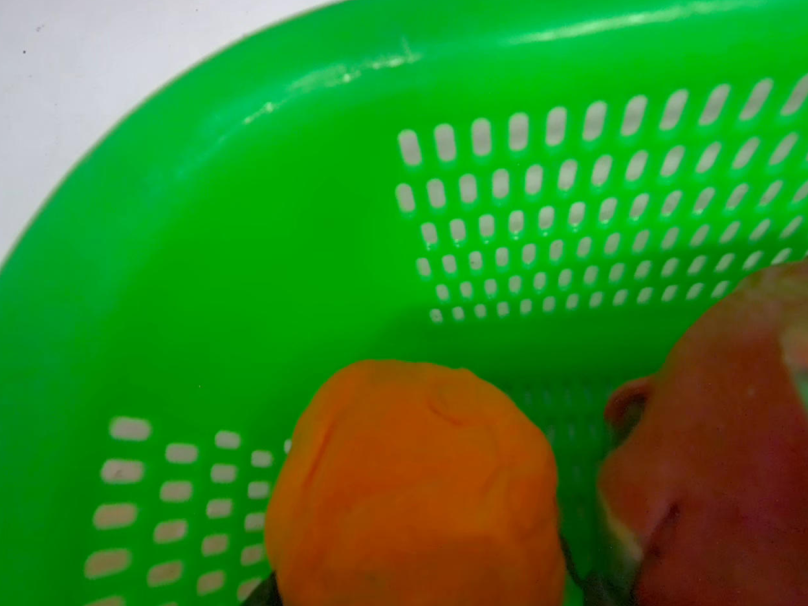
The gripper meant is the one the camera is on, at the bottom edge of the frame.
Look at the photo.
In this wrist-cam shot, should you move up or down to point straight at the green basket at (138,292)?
Up
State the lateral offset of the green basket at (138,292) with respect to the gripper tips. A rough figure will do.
Left 5 cm
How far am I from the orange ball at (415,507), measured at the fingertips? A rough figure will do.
Around 3 cm
